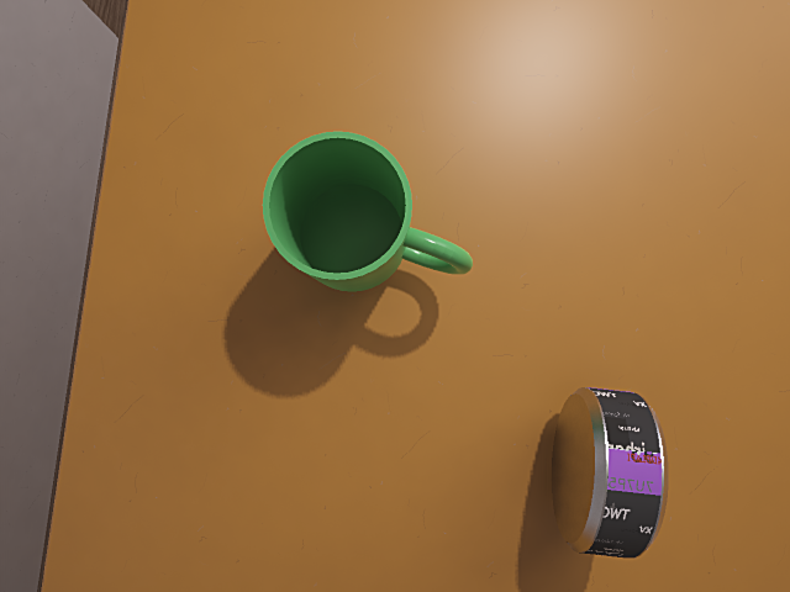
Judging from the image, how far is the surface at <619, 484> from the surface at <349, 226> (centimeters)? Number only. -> 20
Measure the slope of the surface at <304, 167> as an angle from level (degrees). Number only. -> 90
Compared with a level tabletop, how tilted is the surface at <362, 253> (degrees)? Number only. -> 0
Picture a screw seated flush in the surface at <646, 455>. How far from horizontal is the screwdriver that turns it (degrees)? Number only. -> 68
